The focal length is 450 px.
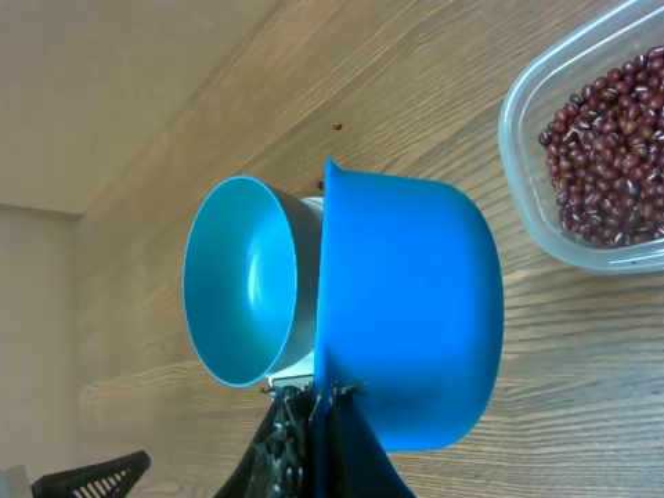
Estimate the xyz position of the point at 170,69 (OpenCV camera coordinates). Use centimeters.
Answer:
(-21.6, -24.0, 59.4)

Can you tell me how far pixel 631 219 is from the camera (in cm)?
21.1

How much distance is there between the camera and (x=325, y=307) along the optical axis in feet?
0.30

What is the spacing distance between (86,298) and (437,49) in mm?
874

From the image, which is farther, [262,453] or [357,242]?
[357,242]

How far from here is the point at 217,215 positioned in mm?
401

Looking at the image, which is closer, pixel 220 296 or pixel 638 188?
pixel 638 188

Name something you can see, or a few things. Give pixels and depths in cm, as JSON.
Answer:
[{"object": "smooth blue plastic scoop", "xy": [414, 305], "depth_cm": 9.6}]

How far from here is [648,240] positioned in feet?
0.68

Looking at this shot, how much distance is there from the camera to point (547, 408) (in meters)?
0.28

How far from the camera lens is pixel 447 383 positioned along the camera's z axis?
98 mm

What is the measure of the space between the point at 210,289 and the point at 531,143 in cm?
30.0

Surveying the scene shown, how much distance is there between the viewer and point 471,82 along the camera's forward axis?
1.087ft

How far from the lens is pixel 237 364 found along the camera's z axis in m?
0.38

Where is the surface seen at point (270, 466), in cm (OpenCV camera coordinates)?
(-0.8, 2.9, 6.0)

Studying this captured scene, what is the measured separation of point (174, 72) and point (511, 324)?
530 millimetres

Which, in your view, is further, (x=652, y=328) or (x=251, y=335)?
(x=251, y=335)

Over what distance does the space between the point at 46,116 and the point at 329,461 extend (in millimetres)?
741
